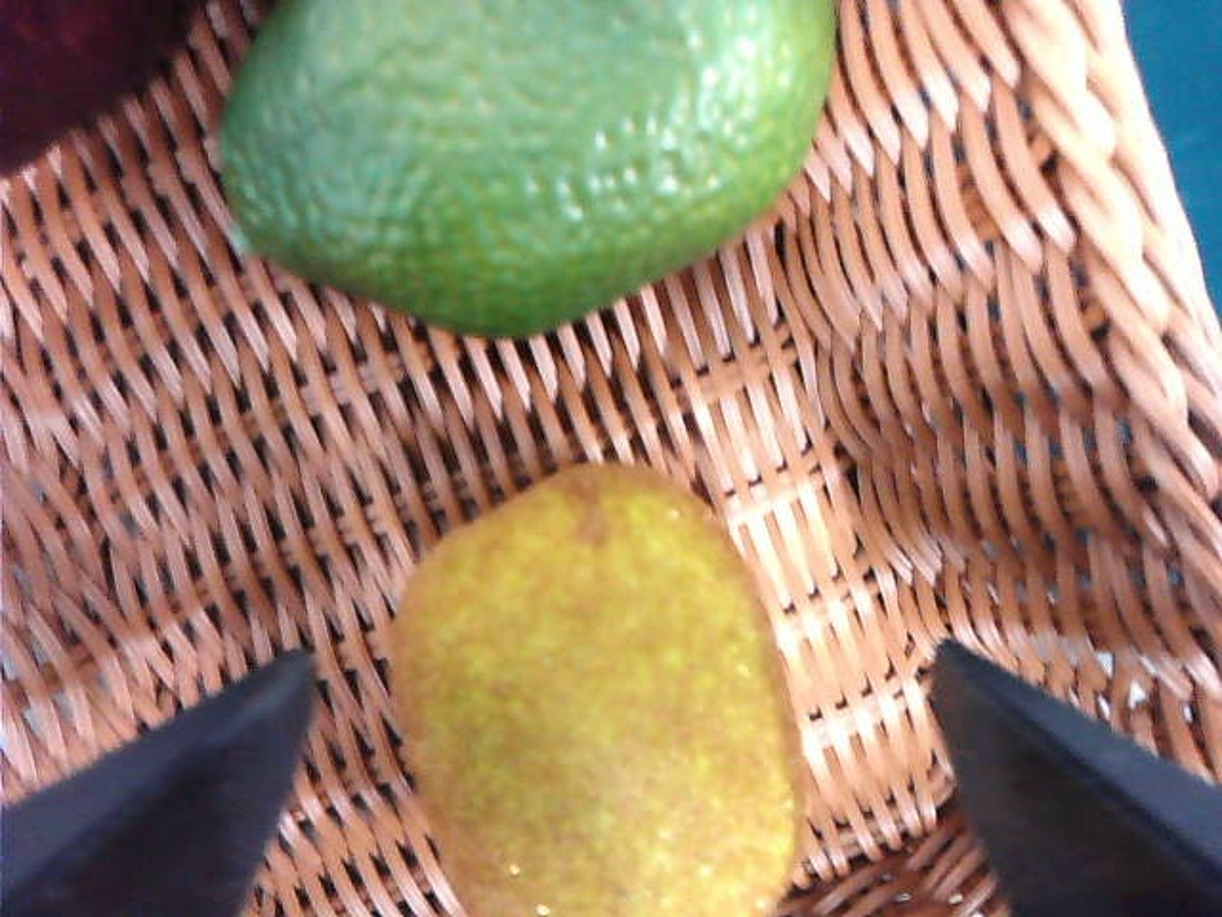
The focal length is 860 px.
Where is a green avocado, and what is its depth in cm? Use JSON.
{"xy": [526, 144], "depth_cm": 10.2}
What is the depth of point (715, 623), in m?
0.118
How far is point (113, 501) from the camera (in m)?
0.154
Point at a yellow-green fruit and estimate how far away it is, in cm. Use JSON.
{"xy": [602, 698], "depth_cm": 11.3}
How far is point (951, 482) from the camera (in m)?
0.134
